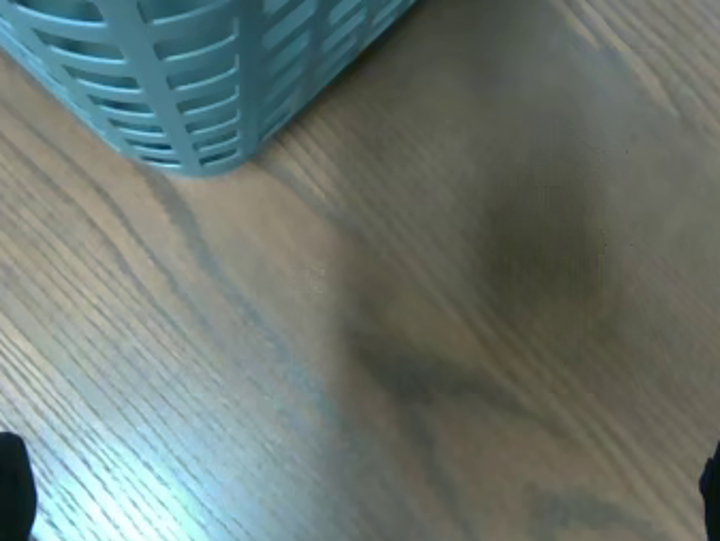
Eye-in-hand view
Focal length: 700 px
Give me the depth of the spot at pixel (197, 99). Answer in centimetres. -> 24.1
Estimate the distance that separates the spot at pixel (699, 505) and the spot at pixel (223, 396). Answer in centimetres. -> 23.6
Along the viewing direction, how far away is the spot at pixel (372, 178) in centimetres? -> 35.9
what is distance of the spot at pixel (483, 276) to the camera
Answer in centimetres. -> 35.4
